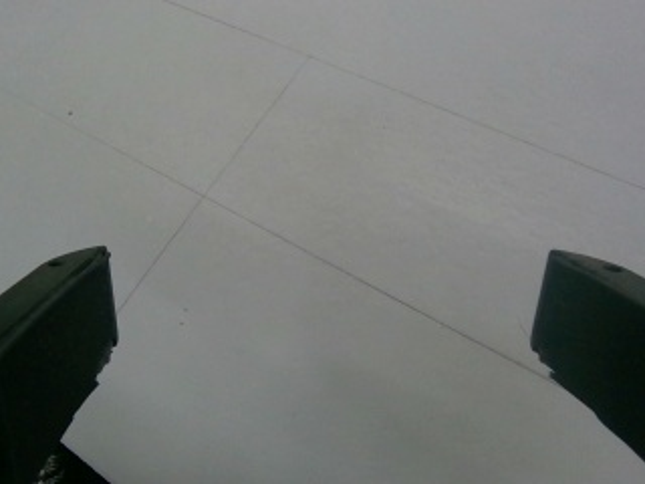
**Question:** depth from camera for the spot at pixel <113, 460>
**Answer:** 0.149 m.

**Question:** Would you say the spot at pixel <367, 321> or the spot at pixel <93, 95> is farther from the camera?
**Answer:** The spot at pixel <93, 95>.

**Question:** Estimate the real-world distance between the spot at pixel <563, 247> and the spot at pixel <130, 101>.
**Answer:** 0.208 m.

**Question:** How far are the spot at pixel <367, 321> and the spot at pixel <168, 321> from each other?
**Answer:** 0.078 m.

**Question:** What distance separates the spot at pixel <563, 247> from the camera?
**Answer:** 0.186 m.

